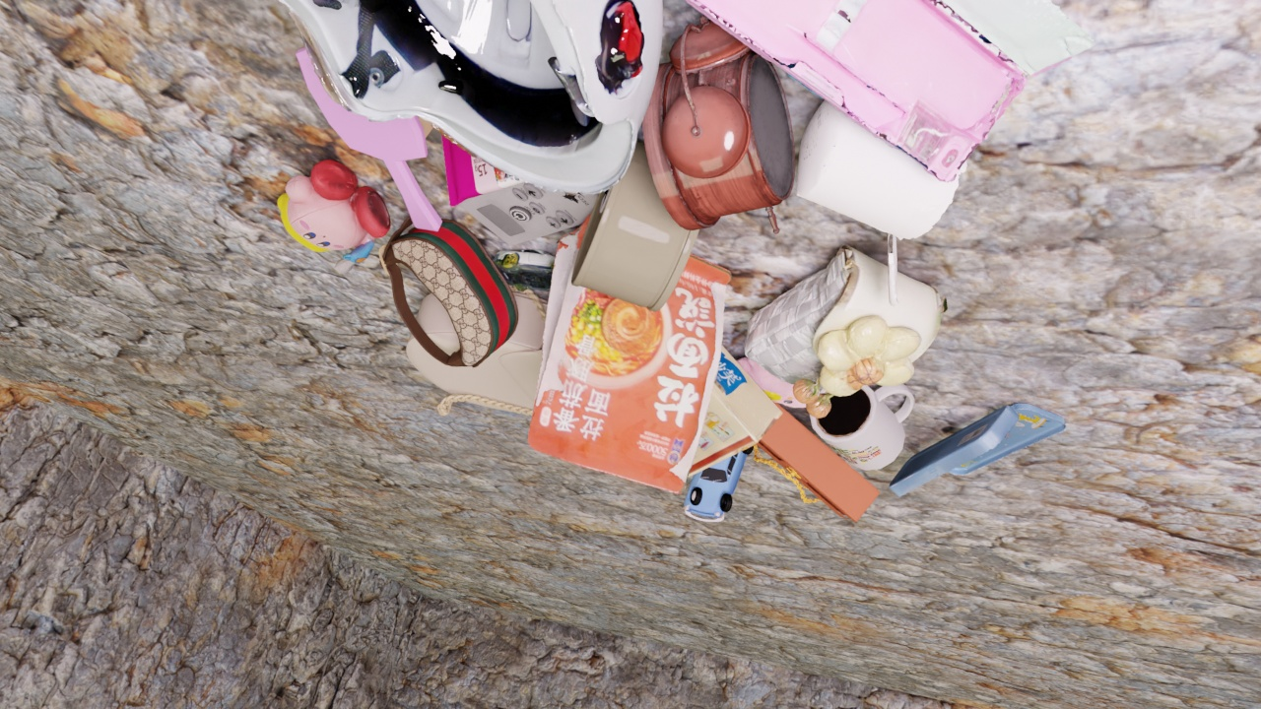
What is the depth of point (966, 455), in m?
0.994
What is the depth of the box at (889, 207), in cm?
66.4
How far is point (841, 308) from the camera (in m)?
0.762
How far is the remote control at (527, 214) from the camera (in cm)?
84.8
